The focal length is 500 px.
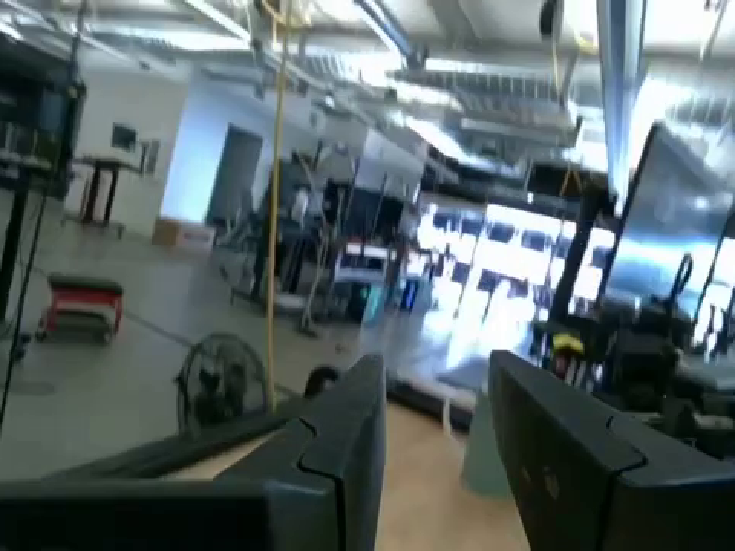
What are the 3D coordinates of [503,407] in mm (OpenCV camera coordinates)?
(26, 25, 94)

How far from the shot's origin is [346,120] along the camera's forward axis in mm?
5626

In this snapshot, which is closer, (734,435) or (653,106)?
(734,435)

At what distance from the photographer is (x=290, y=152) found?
5653 mm

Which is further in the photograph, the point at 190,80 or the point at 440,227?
the point at 190,80

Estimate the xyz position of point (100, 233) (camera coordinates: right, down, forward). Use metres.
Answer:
(-3.183, -0.502, 6.034)

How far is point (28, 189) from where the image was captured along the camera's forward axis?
267.6 cm

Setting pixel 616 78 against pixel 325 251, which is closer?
pixel 616 78

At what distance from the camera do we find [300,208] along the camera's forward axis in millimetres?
5111

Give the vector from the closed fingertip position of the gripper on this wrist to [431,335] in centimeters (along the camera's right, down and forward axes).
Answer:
(67.1, 62.9, 519.6)

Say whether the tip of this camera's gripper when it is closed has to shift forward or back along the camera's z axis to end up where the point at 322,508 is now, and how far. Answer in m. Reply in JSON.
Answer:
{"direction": "back", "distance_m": 0.058}

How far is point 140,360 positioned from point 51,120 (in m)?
1.417

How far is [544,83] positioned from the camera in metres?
4.351

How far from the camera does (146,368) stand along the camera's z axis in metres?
2.957

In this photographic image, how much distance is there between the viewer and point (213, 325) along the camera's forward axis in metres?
4.227

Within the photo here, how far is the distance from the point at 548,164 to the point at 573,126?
53.2 cm

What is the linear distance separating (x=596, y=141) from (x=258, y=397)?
465.8 cm

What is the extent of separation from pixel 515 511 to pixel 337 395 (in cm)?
57.7

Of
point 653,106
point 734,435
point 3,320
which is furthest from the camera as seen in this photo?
point 653,106

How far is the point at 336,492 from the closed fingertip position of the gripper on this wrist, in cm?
5.5

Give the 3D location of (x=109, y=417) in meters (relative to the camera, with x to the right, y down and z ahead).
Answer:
(-1.176, 0.647, 2.295)

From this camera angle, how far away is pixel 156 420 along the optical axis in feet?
7.831

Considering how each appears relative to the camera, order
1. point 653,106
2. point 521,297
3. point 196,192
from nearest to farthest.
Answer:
1. point 653,106
2. point 521,297
3. point 196,192

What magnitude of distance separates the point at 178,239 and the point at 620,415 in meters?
6.483

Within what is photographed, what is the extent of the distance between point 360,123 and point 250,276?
7.127 ft

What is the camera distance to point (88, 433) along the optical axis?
212.1 cm

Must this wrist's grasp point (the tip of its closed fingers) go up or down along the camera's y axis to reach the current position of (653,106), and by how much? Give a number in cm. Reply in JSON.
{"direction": "up", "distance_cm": 142.8}
